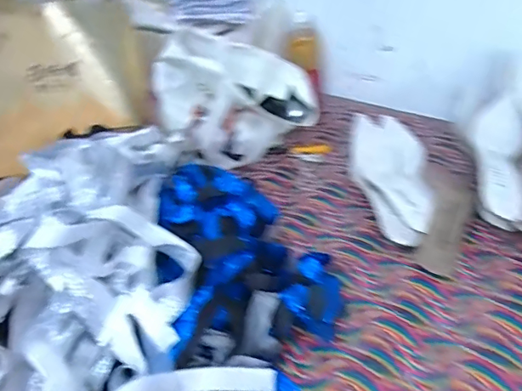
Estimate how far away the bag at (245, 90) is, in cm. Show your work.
Edges: (154, 96), (317, 96)
True size ~ 28.3 cm
Size in the image = 317 - 154 = 163 px
Focal length ~ 480 px
Distance = focal length * true size / size in the image = 480 * 28.3 / 163 = 83.3 cm
